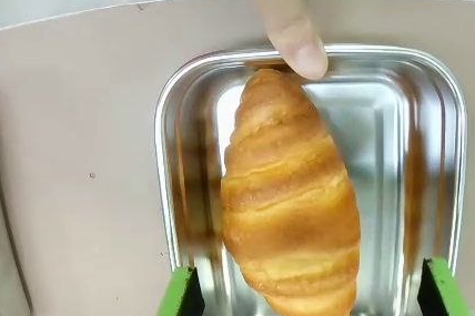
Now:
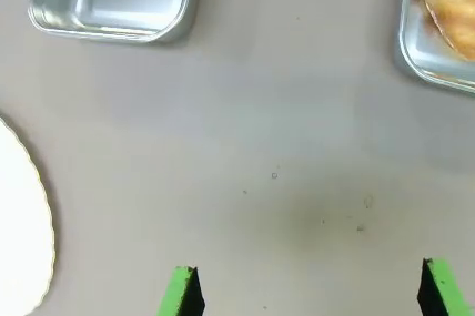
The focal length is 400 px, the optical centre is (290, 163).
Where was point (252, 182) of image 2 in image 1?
out of view
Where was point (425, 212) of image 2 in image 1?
out of view
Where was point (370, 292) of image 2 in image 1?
out of view
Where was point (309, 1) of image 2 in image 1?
[122, 282]
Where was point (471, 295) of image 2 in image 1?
out of view
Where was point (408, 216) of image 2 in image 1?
out of view
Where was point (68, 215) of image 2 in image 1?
out of view
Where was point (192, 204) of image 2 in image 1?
out of view
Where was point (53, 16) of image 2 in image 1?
out of view
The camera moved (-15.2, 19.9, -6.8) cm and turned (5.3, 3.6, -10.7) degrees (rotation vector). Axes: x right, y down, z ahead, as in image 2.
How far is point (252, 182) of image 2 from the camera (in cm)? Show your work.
In image 1: out of view, so can't triangulate
Depth by eye ≈ 31.0 cm
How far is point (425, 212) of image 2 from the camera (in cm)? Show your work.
In image 1: out of view, so can't triangulate
Depth by eye ≈ 31.5 cm
